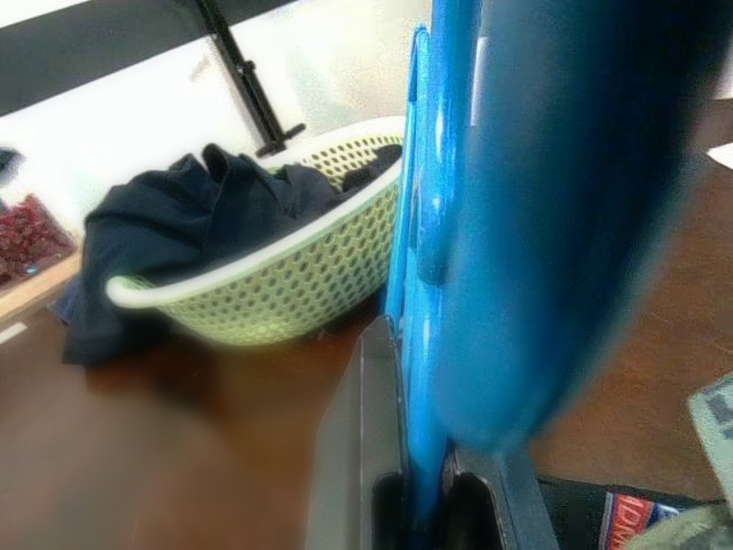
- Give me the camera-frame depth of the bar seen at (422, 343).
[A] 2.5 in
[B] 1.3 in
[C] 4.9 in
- A
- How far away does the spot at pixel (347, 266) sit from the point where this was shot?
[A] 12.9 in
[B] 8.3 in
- A
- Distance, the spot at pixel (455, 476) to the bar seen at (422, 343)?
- 0.8 in
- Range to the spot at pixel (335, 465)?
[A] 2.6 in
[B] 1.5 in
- A
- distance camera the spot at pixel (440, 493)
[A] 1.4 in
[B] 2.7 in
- B
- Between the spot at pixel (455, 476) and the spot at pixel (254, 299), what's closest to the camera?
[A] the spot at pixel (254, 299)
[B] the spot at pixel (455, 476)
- B
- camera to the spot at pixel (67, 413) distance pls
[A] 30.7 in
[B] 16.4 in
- B
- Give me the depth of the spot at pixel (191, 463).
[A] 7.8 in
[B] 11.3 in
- B
